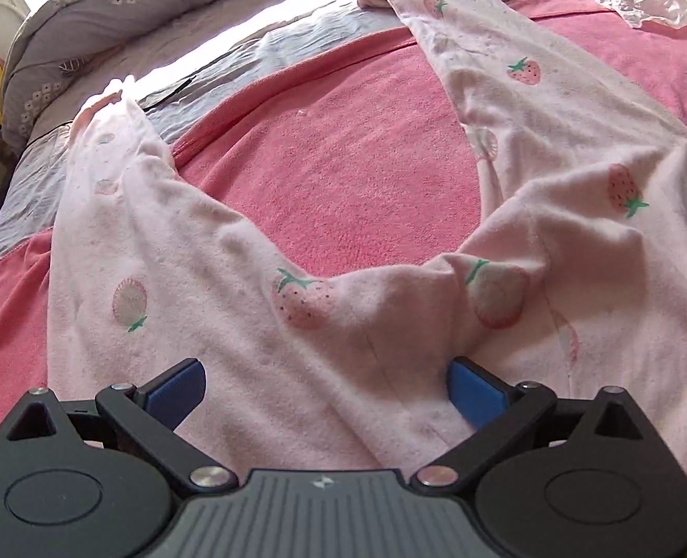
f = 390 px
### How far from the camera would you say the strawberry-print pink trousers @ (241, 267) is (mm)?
185 millimetres.

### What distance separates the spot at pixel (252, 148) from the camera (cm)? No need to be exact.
26 centimetres.

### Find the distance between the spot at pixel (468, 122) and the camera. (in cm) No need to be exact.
23 centimetres.

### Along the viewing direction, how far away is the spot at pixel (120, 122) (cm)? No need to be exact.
37 centimetres.

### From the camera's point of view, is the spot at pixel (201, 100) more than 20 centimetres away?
Yes.

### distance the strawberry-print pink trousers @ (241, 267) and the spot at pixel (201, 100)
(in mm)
266 millimetres.

